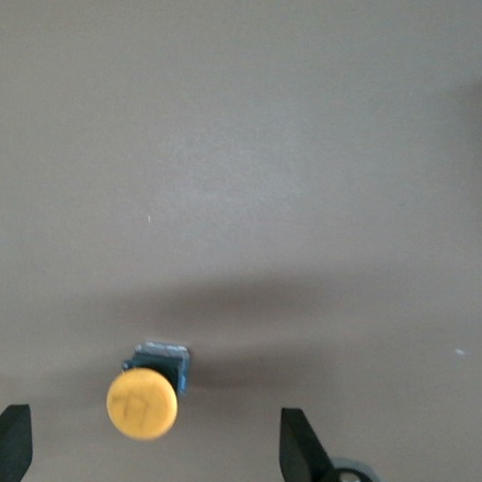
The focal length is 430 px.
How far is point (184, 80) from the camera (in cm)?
28.9
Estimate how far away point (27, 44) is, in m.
0.299
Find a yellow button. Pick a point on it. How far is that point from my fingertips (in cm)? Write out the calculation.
Where the fingertips would meet: pixel (160, 418), depth: about 16.4 cm
Yellow button: pixel (142, 402), depth: about 23.1 cm
Ahead = object depth - fingertip depth = 23.1 - 16.4 = 6.7 cm
Right of the fingertips: about -1.4 cm
Down from the fingertips: about 1.5 cm
Straight-line distance = sqrt(ahead^2 + right^2 + down^2) = sqrt(6.7^2 + (-1.4)^2 + 1.5^2) = 7.0 cm
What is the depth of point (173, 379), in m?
0.261
